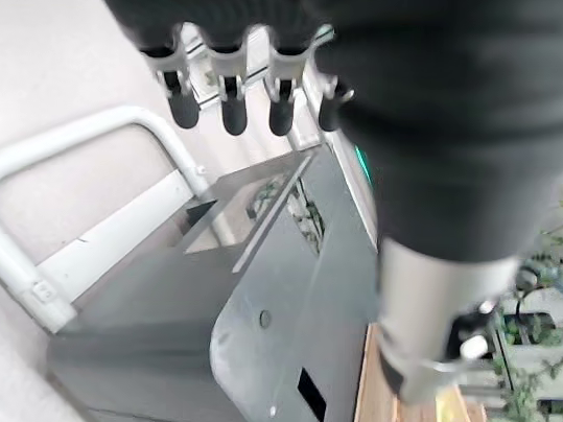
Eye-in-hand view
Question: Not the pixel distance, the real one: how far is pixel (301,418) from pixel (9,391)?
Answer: About 41 centimetres

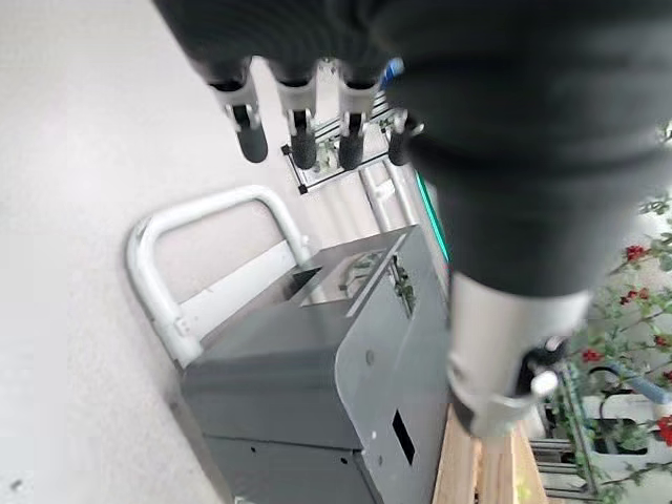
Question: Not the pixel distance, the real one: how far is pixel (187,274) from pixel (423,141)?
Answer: About 69 centimetres

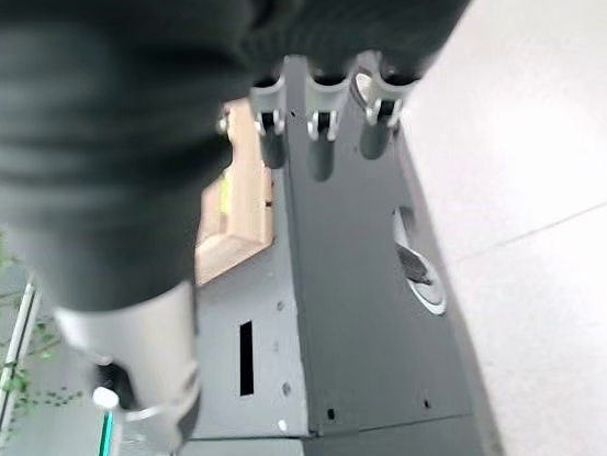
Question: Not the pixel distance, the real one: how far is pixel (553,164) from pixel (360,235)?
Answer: About 34 centimetres

